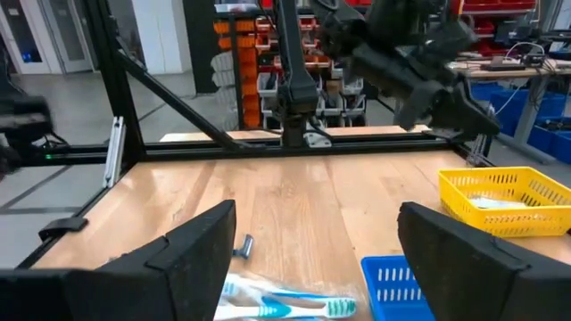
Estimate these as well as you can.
forward gap from fingertips along the gripper's axis to the blue tray at column 397, row 301 (centimetres) = 13
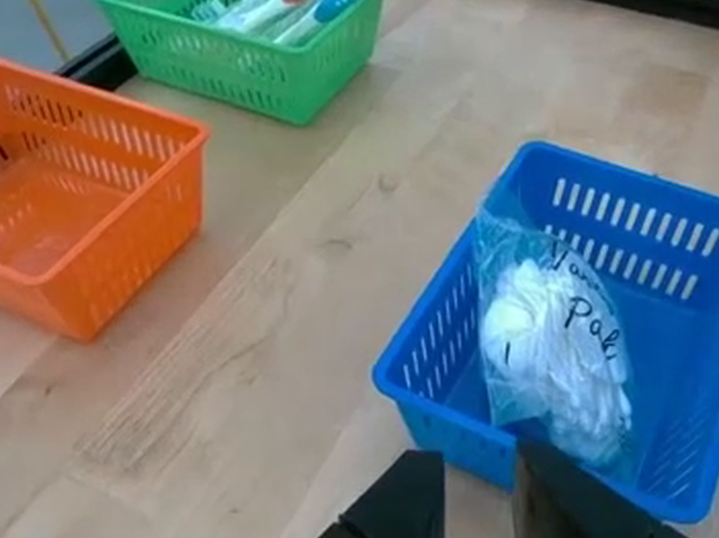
forward gap from fingertips along the gripper's axis to the orange tray at column 13, row 176 (centimetres) = 27
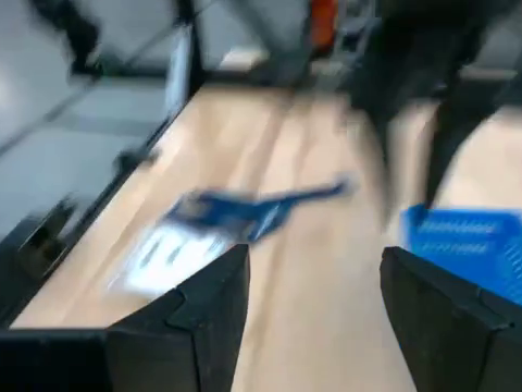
forward gap from fingertips along the gripper's axis to the blue tray at column 481, row 243 (centimetres) = 22
